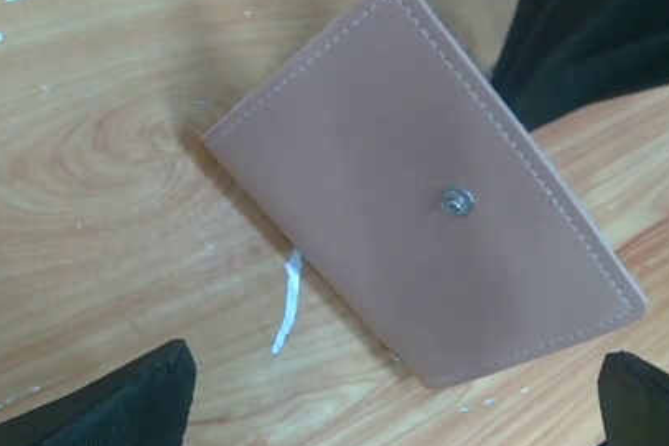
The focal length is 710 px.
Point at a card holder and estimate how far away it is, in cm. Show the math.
Pixel: (376, 148)
Endpoints: (298, 52), (545, 355)
Size in pixels = sqrt((545 - 298)^2 + (355 - 52)^2) = 391 px
Actual size ≈ 10.5 cm
Depth = focal length * actual size / size in pixels = 710 * 10.5 / 391 = 19.1 cm
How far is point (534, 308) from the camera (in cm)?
19.2
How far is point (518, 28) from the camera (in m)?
0.184
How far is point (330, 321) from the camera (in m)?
0.223
